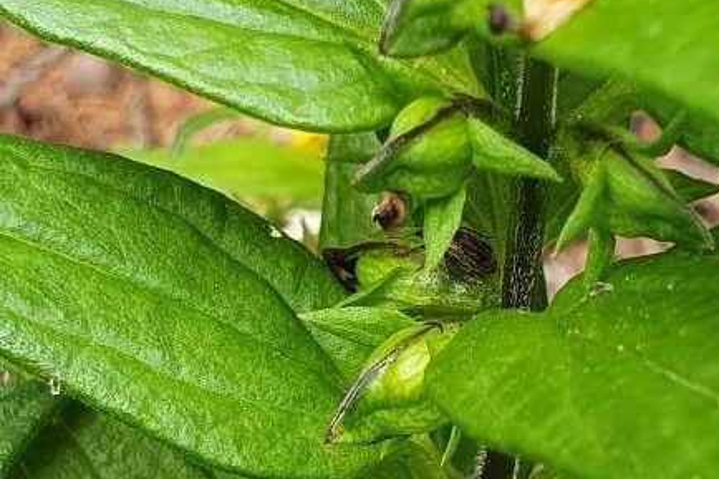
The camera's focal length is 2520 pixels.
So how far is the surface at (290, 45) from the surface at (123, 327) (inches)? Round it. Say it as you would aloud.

one inch

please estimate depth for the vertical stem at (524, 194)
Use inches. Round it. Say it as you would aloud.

seven inches

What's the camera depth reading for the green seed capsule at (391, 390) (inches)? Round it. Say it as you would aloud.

seven inches

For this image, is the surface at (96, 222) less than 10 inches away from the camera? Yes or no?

yes

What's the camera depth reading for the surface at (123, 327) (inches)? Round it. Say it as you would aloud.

eight inches

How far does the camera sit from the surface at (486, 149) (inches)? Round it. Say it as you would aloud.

seven inches

